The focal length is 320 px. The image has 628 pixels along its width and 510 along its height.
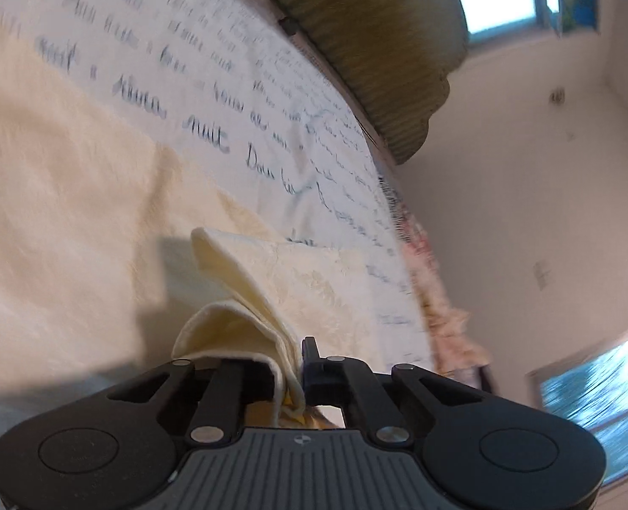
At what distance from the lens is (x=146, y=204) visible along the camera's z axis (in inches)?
5.55

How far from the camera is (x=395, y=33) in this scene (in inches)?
50.06

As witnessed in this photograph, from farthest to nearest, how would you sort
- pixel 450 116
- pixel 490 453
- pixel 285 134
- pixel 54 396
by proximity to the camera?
pixel 450 116 → pixel 285 134 → pixel 54 396 → pixel 490 453

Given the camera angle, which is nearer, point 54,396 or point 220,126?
point 54,396

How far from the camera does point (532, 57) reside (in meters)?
1.443

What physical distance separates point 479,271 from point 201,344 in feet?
6.939

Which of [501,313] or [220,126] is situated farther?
[501,313]

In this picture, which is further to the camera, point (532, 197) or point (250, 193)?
point (532, 197)

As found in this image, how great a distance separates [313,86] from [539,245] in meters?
1.898

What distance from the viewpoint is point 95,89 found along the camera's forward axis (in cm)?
12.9

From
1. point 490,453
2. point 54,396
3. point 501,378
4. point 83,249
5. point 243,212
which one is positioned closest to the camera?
point 490,453

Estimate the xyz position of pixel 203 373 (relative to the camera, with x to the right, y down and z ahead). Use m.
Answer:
(-0.035, 0.037, 0.092)

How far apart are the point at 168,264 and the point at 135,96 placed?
0.111 metres

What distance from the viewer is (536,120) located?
182.5 cm

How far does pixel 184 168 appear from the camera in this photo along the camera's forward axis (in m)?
0.177

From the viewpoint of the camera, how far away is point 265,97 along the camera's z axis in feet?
1.112

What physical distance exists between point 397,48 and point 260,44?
1.308 metres

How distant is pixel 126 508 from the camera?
0.034 meters

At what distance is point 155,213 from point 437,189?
230.9 centimetres

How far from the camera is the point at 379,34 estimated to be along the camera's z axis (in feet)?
4.163

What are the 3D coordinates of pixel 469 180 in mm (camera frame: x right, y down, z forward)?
(1123, -549, 2070)

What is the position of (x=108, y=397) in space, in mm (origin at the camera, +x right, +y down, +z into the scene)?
(-55, 38, 66)

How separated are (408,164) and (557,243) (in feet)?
4.191
